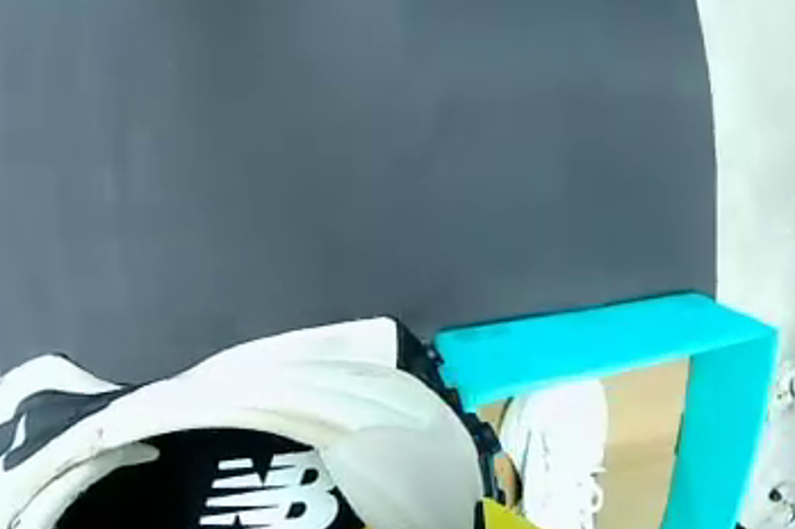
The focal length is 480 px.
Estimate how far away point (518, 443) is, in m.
0.46
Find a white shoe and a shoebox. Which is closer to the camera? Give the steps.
White shoe: pixel (554, 427), depth ≈ 42.8 cm
Shoebox: pixel (657, 500), depth ≈ 58.5 cm
Comparison: 42.8 < 58.5
Closer to the camera: white shoe
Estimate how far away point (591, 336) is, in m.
0.41
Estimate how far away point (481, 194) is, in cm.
42.3
